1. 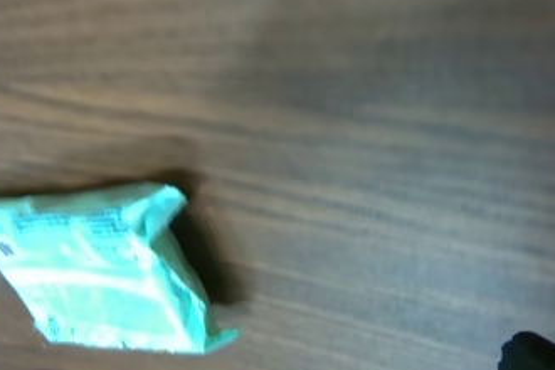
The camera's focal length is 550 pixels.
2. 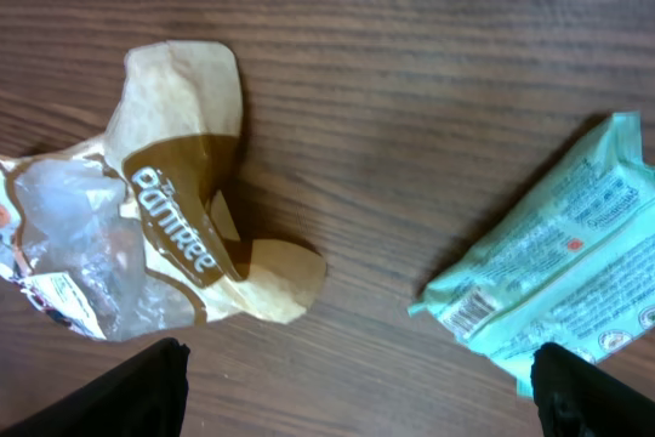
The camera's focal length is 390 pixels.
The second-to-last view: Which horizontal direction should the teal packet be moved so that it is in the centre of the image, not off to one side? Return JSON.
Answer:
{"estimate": "right"}
